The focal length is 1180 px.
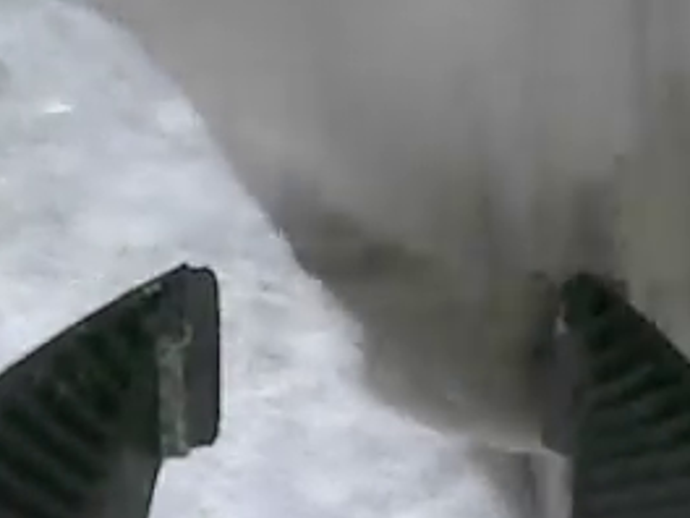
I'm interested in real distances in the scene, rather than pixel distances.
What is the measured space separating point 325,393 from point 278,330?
0.049ft

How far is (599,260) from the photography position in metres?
0.147

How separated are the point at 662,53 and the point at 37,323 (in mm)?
103

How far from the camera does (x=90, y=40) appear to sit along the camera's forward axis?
0.152 meters

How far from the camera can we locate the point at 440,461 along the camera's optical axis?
20.2cm

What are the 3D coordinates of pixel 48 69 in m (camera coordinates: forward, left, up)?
(0.155, 0.040, 0.025)

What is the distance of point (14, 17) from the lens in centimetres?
15.0

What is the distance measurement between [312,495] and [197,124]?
0.077m

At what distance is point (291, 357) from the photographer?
0.188 meters

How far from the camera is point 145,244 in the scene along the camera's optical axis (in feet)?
0.572

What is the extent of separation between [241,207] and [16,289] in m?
0.039

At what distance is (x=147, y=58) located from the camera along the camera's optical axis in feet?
0.507

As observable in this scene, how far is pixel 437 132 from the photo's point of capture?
0.457 feet

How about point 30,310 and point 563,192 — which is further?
point 30,310

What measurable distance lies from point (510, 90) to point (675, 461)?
0.164 ft

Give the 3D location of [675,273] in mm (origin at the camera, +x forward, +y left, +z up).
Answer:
(150, -40, -1)

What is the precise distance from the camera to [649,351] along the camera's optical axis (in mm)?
117

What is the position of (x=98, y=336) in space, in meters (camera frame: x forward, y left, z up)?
(0.118, 0.024, -0.008)

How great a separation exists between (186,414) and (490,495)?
0.096 meters
